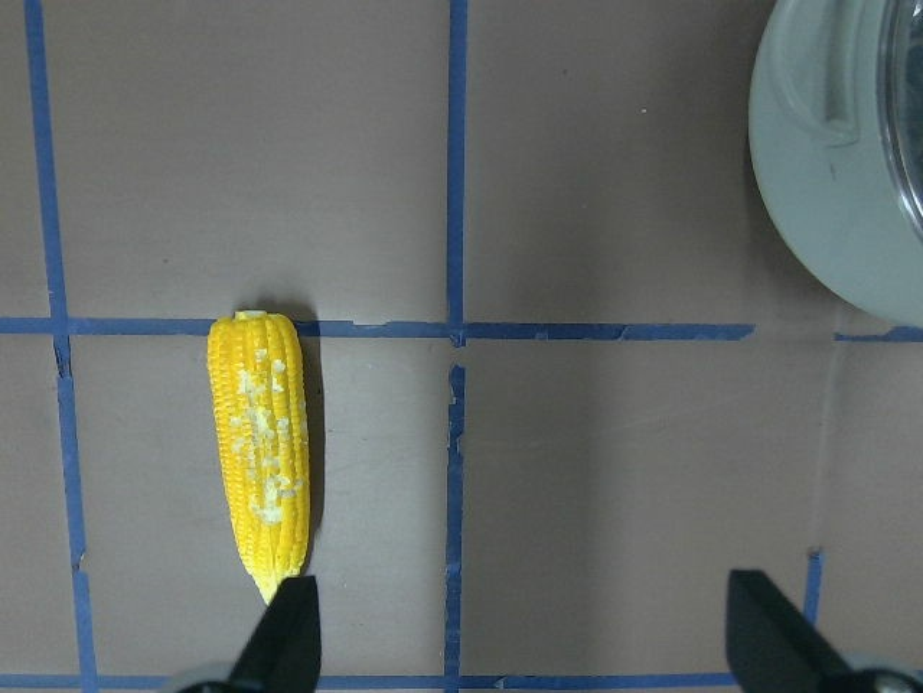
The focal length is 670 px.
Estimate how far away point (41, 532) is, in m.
0.424
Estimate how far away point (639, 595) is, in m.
0.441
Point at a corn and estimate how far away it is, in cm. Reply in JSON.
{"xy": [254, 352], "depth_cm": 36.8}
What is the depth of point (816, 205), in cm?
32.2
